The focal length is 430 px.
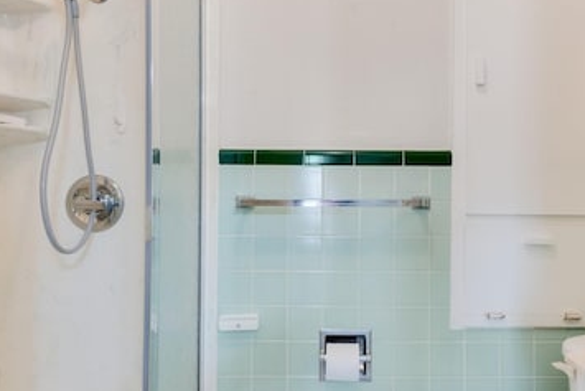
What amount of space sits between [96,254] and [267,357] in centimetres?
62

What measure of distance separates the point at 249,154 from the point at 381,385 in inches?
33.1

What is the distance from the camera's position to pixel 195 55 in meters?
1.29

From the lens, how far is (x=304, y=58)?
4.48 feet

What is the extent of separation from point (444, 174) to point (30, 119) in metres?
1.29

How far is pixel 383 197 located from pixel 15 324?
120 centimetres

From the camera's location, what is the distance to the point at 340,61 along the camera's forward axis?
1352 millimetres

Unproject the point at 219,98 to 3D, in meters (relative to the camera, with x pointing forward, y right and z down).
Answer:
(1.39, -0.22, -0.31)

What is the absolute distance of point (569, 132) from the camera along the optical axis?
124 cm

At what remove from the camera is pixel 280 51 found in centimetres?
137

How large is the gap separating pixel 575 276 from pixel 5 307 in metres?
1.78

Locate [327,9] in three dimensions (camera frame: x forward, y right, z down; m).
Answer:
(1.35, 0.12, -0.59)

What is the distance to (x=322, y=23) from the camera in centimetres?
135

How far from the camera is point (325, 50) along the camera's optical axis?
4.45ft

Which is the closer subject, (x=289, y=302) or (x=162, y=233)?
(x=162, y=233)

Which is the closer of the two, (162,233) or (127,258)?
(162,233)

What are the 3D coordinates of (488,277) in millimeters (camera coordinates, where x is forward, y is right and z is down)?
(1276, 630, 263)

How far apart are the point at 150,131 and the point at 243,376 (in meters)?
0.83

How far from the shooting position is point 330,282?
134 centimetres

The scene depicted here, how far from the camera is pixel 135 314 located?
4.62ft
